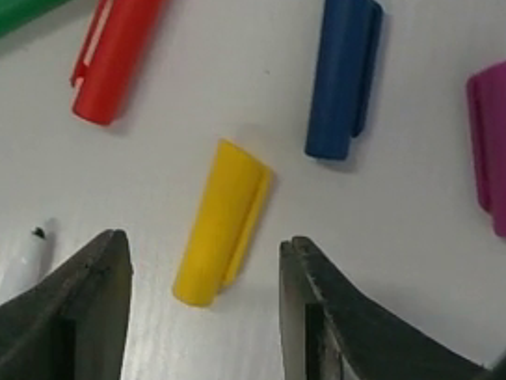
object length the yellow cap @ (224, 222) (centimeters) = 4.0
grip width for the yellow cap @ (224, 222) (centimeters) = 1.5
the yellow cap @ (224, 222) depth from viewpoint (centimeters) = 18.0
